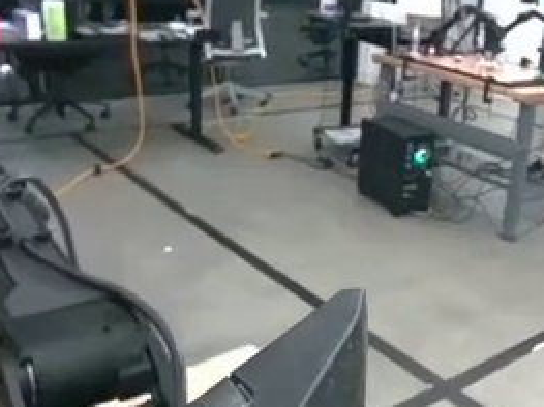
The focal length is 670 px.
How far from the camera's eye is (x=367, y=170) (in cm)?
404.3

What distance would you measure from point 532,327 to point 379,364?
0.733 metres

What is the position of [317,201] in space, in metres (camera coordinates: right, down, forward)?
(0.287, -0.012, 4.103)

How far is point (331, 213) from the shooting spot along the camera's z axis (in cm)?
389.3

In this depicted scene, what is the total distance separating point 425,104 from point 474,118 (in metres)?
0.351

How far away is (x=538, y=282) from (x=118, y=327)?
303.2 centimetres

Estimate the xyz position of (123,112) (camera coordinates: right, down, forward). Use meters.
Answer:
(-1.114, -0.708, 5.639)

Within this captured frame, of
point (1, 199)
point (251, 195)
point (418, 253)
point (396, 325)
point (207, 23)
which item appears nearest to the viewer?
point (1, 199)

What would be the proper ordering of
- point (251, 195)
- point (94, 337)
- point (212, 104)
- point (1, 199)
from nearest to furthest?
point (94, 337)
point (1, 199)
point (251, 195)
point (212, 104)

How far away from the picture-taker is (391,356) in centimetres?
255.9

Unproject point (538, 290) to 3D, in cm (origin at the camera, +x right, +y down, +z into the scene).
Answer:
(126.0, 41.5, 302.5)

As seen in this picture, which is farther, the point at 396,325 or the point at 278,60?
the point at 278,60

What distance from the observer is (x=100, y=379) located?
1.279 feet

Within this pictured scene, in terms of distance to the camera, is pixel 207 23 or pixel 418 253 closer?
pixel 418 253

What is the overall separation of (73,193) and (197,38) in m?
1.485

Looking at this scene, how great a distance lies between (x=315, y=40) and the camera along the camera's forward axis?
584.1 centimetres

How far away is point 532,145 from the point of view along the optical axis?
3367 millimetres

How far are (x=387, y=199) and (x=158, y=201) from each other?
131.3cm

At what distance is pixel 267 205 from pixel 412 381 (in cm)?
181.0

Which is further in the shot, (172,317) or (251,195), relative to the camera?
(251,195)

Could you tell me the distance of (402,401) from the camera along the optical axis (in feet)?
7.536

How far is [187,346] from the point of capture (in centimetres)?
269.1

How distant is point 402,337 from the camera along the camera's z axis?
2.681 meters
